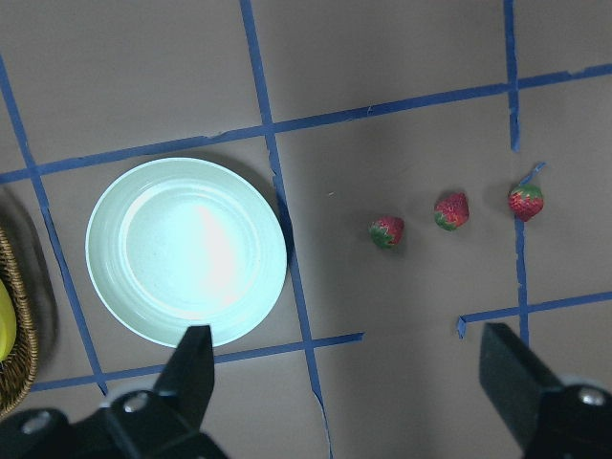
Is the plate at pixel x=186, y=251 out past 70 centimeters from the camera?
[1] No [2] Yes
[1] No
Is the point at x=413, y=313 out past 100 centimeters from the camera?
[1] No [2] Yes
[1] No
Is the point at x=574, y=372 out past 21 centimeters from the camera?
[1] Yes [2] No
[1] Yes
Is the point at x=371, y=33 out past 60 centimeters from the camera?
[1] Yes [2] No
[2] No
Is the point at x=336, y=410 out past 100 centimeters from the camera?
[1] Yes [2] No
[2] No
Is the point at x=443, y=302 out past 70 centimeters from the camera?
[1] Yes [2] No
[2] No
